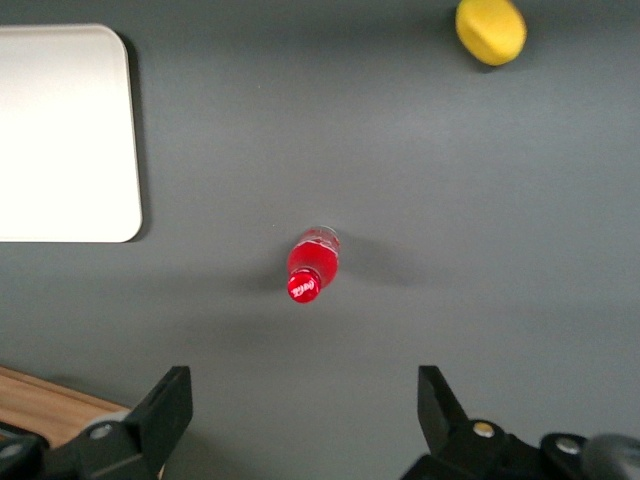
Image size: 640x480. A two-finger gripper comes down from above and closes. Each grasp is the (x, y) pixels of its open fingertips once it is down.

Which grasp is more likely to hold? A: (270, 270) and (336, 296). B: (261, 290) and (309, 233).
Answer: A

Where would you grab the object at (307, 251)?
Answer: [[268, 273], [345, 275]]

